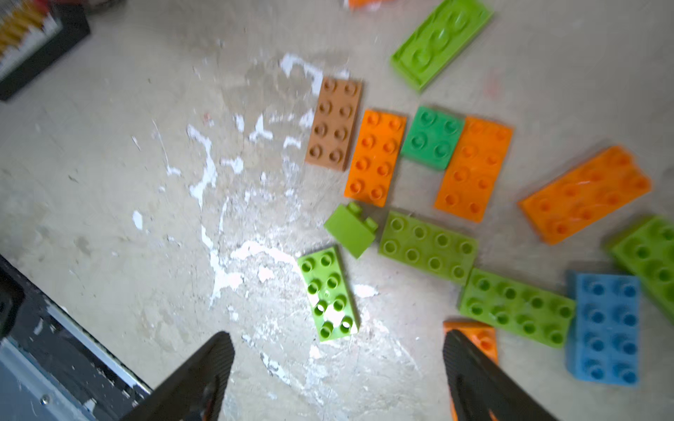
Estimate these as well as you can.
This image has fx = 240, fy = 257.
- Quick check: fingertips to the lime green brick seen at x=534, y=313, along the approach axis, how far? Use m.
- Approx. 0.049 meters.
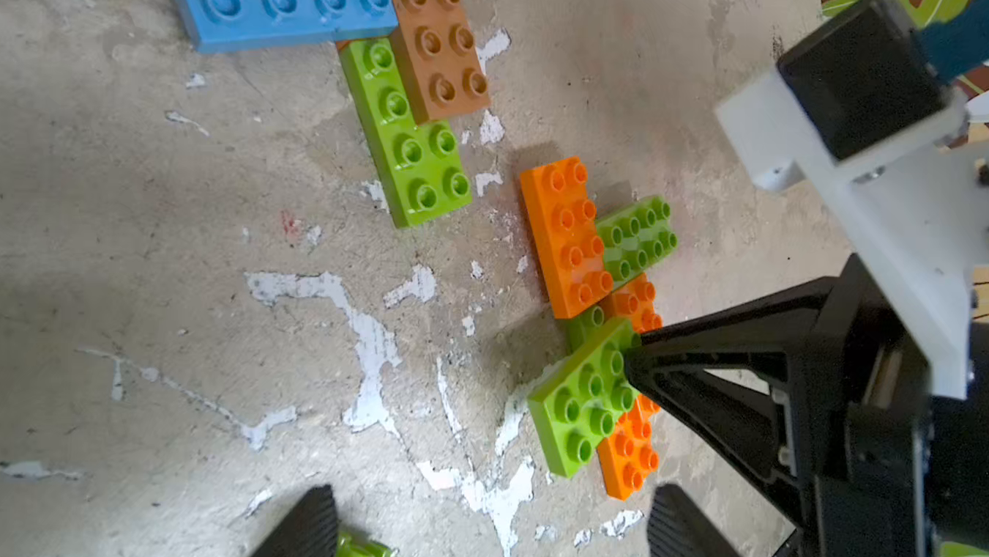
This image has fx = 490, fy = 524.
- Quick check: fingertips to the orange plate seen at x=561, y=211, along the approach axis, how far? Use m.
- Approx. 0.131 meters.
